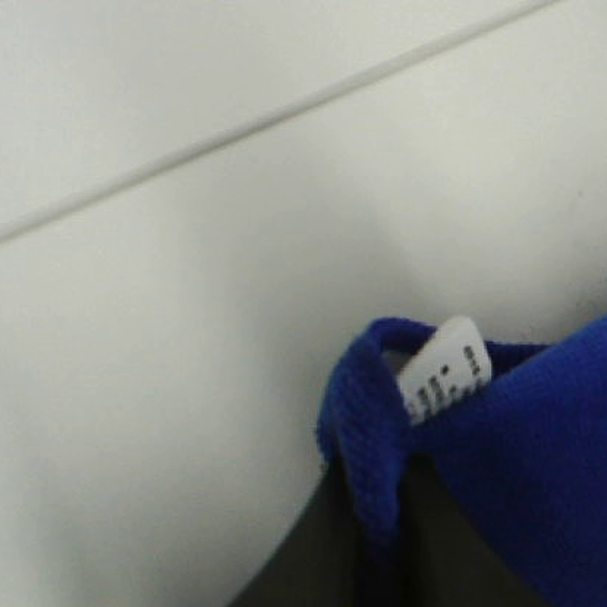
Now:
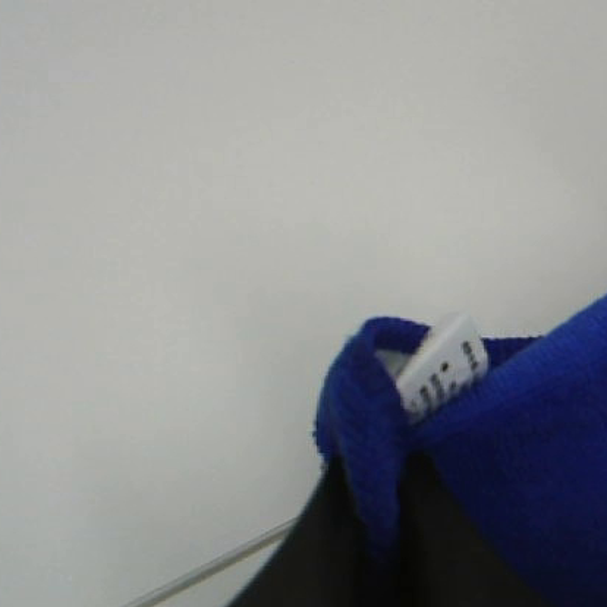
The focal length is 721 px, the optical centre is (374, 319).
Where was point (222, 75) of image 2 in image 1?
out of view
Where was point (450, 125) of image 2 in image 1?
out of view
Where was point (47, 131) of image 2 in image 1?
out of view
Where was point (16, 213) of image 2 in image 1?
out of view
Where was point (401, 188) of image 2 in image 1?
out of view
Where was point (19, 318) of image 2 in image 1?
out of view
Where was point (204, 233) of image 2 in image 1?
out of view
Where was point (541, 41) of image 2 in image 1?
out of view
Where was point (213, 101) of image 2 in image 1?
out of view
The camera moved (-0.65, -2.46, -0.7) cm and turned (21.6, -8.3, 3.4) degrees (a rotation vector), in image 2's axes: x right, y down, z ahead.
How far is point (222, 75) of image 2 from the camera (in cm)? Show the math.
In image 1: out of view, so can't triangulate
Estimated depth ≈ 39.1 cm
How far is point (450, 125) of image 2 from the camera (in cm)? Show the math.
In image 1: out of view, so can't triangulate
Estimated depth ≈ 34.3 cm
